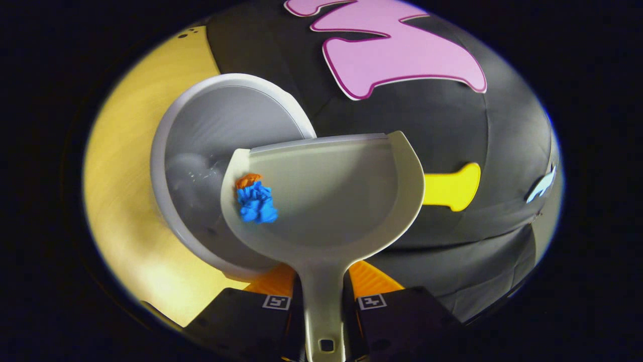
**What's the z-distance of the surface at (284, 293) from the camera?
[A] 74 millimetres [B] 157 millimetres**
[A] 74 millimetres

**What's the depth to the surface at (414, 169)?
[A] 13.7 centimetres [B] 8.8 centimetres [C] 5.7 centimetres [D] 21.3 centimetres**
[A] 13.7 centimetres

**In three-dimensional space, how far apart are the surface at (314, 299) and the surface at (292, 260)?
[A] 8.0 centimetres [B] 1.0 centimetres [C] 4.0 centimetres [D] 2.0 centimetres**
[C] 4.0 centimetres

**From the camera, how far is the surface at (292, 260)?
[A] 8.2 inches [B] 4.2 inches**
[B] 4.2 inches

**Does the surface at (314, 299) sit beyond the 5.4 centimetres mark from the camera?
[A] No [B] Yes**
[B] Yes

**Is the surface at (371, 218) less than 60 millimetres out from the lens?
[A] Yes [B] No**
[B] No

